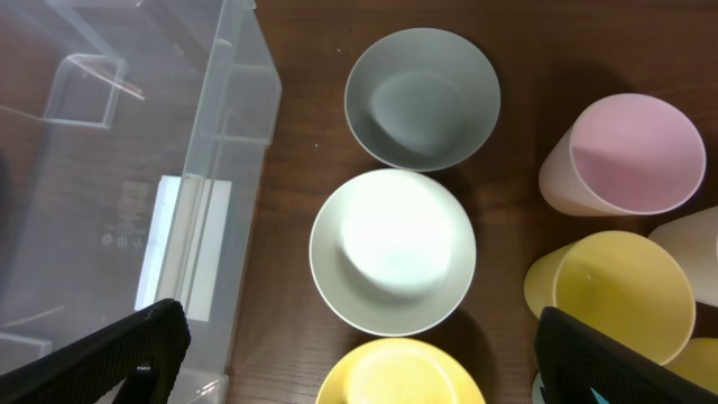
Q: Should a person facing the camera turn left to look at the pink cup @ (624,166)?
A: yes
Q: To move the pink cup @ (624,166) farther from the middle of the picture, which way would it have to go, left or right?
A: right
